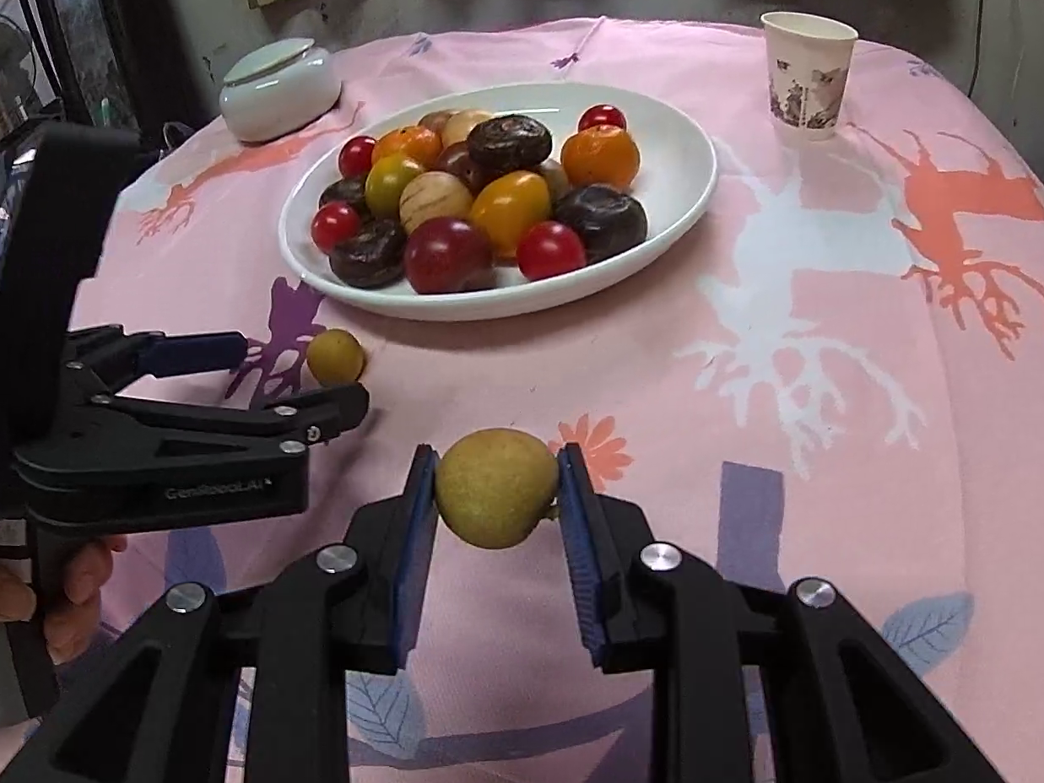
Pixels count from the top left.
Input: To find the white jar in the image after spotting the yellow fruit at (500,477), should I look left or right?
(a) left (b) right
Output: a
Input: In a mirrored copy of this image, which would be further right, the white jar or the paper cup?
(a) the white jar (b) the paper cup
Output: a
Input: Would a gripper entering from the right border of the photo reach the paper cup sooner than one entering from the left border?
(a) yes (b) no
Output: a
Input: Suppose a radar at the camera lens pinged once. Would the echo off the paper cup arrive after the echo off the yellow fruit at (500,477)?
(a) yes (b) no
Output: a
